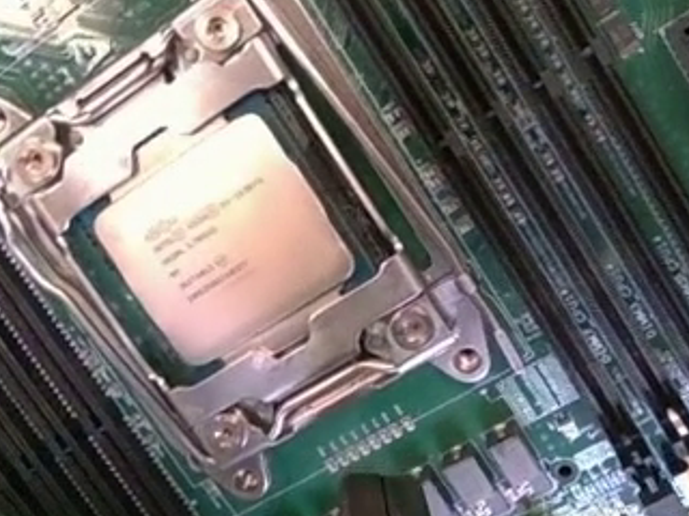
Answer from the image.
Q1. distance camera point (147,489)
In metres, please. Answer in JSON.
A1. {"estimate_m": 0.190}

Q2. distance camera point (306,459)
In metres, please. Answer in JSON.
A2. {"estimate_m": 0.186}

Q3. distance camera point (82,368)
In metres, please. Answer in JSON.
A3. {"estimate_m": 0.187}

Q4. distance camera point (184,31)
In metres, please. Answer in JSON.
A4. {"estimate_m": 0.162}

Q5. distance camera point (110,35)
In metres, please. Answer in JSON.
A5. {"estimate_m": 0.170}

Q6. distance camera point (339,312)
In metres, please. Answer in JSON.
A6. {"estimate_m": 0.171}

Q7. For this image, determine the depth of point (212,351). In metres, please. Answer in JSON.
A7. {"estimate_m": 0.175}

